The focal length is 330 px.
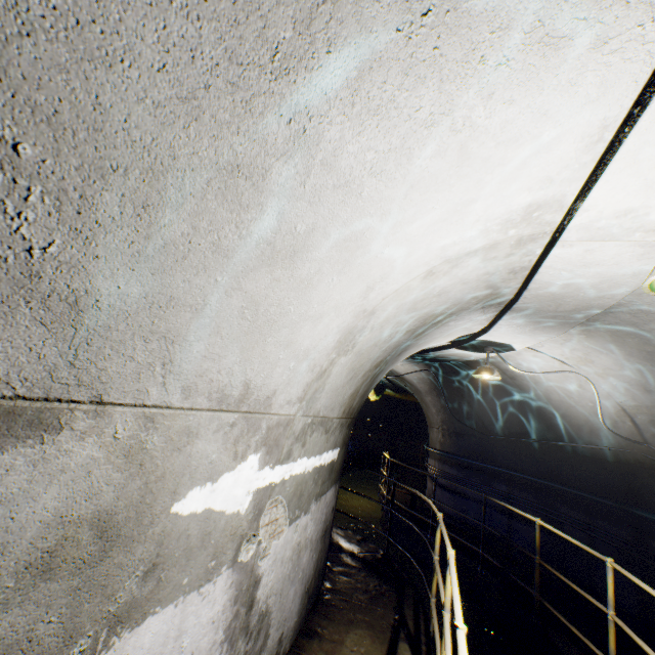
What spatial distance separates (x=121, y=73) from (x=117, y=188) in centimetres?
25

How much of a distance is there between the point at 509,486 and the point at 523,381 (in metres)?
2.58

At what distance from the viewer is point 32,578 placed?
100cm

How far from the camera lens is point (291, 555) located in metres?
3.04

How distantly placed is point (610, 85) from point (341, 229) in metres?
1.25

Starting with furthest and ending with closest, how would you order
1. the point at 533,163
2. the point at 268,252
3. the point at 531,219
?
the point at 531,219 > the point at 533,163 > the point at 268,252

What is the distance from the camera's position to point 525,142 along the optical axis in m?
1.60

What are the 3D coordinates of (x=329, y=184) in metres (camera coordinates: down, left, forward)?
(-0.58, -0.01, 1.34)

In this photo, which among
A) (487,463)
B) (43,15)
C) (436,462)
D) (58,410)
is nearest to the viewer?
(43,15)

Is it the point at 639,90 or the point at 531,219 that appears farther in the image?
the point at 531,219

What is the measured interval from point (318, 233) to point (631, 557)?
677 cm

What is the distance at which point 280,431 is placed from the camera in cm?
242

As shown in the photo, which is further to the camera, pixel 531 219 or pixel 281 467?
pixel 281 467

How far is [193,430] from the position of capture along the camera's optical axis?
1537mm

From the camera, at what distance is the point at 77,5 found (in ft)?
1.98

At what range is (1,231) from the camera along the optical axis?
2.31 feet

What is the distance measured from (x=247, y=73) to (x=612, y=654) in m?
5.76

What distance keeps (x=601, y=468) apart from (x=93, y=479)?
7.10 meters

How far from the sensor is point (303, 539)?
10.9ft

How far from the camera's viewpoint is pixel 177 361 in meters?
1.30

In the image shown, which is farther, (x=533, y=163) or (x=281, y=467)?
(x=281, y=467)

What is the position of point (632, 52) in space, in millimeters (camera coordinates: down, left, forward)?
(-1046, -1162, 1246)

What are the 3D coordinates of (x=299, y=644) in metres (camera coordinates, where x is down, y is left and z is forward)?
(3.20, 0.28, 3.31)
